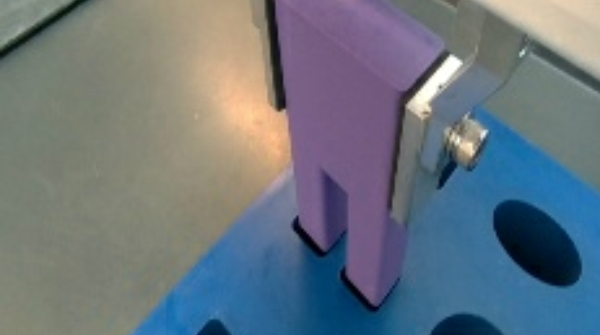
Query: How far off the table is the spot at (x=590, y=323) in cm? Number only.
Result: 4.9
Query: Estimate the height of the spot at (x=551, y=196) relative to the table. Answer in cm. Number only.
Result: 4.9
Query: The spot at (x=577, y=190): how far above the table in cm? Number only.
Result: 4.9
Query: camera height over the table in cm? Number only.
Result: 22.1
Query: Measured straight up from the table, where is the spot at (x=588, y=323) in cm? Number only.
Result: 4.9
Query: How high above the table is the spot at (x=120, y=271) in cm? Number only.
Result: 0.0
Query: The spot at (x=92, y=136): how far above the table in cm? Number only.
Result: 0.0
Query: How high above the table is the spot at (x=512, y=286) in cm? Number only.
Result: 4.9
